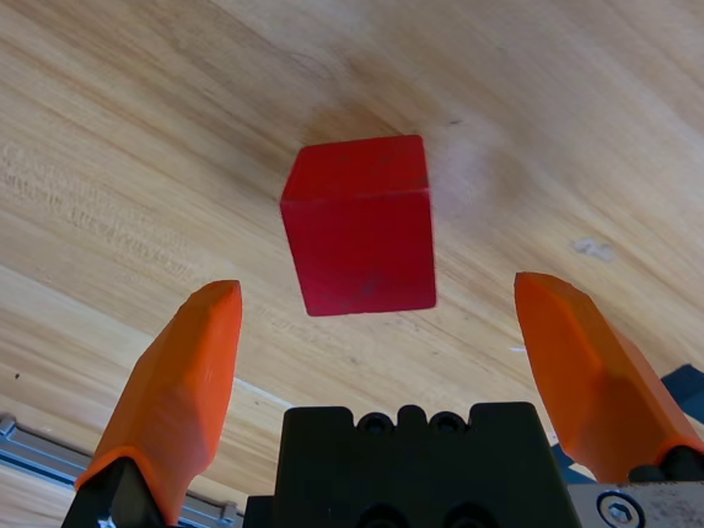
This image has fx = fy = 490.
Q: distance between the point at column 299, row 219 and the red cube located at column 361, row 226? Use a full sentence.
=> Between the point at column 299, row 219 and the red cube located at column 361, row 226, the distance is 1.6 centimetres.
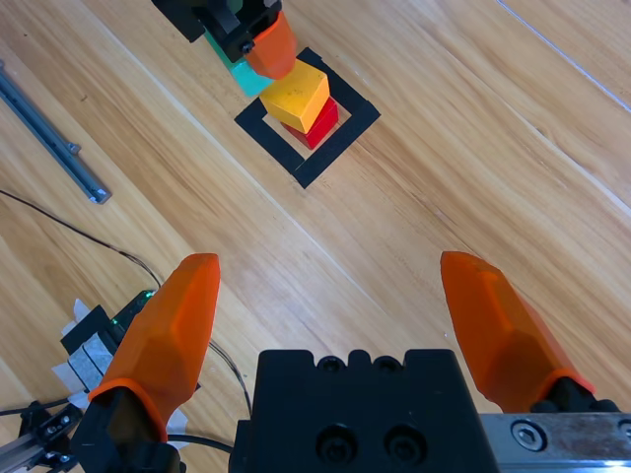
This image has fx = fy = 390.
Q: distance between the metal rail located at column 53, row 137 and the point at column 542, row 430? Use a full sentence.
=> Between the metal rail located at column 53, row 137 and the point at column 542, row 430, the distance is 46.4 centimetres.
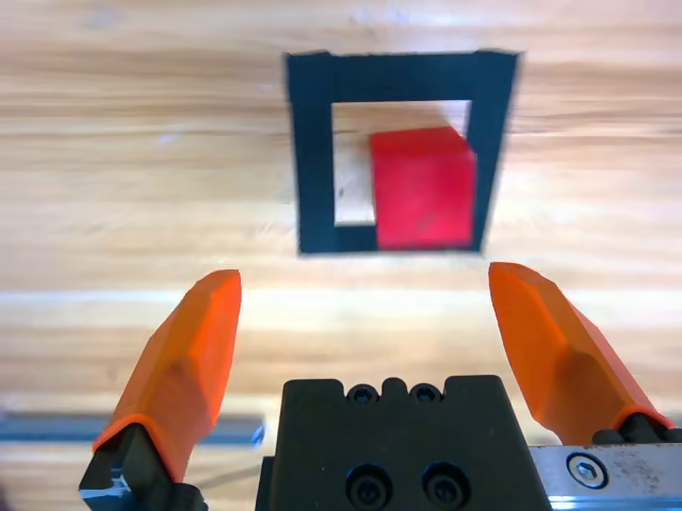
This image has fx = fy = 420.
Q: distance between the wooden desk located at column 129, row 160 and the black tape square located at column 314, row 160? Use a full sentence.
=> Between the wooden desk located at column 129, row 160 and the black tape square located at column 314, row 160, the distance is 9.2 centimetres.
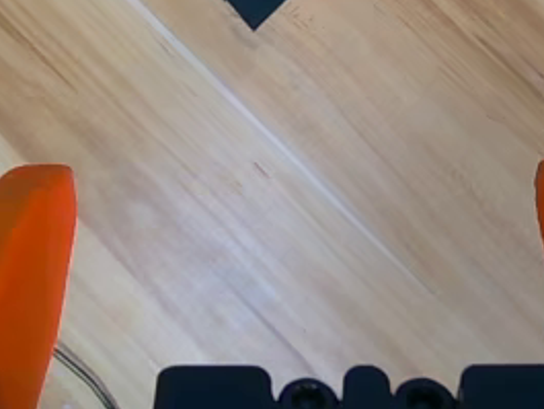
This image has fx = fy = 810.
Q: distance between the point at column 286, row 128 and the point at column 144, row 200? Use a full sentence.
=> Between the point at column 286, row 128 and the point at column 144, row 200, the distance is 7.3 centimetres.
